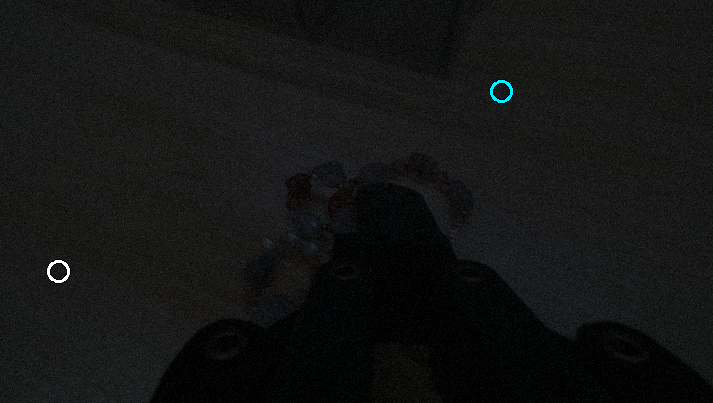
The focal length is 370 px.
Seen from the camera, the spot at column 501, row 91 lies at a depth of 14.0 cm.
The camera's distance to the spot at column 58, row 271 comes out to 11.1 cm.
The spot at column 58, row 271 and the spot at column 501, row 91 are 16.4 cm apart.
